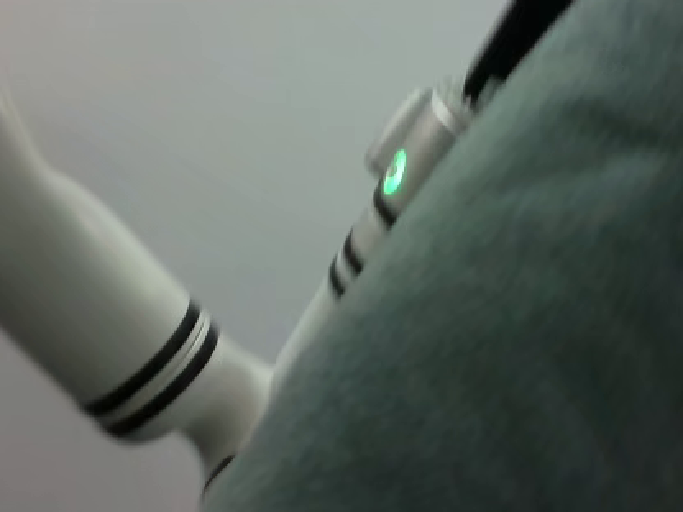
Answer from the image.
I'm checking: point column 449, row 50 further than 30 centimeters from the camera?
yes
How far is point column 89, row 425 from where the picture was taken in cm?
58.4 centimeters
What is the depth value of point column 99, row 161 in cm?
60.0 centimeters
